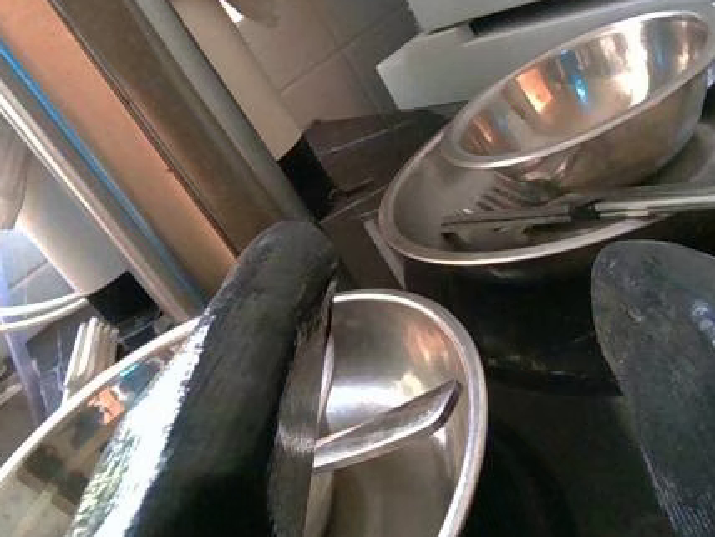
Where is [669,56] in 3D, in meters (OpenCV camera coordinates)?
(0.138, -0.094, 0.283)

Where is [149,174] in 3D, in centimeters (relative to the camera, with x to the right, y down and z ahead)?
(-11.8, -5.4, 37.6)

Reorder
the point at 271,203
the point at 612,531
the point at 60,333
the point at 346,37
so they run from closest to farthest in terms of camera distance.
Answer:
the point at 612,531 → the point at 271,203 → the point at 60,333 → the point at 346,37

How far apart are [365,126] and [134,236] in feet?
0.909

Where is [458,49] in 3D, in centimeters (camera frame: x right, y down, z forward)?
(8.5, -18.4, 54.3)

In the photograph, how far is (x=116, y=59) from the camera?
35.8 centimetres

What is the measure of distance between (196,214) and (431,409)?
247 mm

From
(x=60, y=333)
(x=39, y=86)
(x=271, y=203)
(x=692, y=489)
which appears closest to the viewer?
(x=692, y=489)

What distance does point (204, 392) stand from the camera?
6.2 centimetres

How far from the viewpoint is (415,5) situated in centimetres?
55.2

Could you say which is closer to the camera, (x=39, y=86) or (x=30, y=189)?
(x=39, y=86)

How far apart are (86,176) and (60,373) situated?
0.172 metres

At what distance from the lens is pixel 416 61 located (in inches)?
23.39

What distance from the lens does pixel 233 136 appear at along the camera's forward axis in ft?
1.294

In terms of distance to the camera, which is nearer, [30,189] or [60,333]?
[30,189]

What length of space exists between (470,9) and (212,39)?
0.201 m

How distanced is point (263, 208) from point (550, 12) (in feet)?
0.816

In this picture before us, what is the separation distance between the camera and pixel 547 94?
12.69 inches

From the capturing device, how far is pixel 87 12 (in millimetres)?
348

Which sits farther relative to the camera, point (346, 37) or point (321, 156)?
point (346, 37)

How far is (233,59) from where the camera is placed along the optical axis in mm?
499

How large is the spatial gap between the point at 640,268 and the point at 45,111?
0.348 metres

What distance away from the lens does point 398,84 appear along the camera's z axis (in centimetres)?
63.7
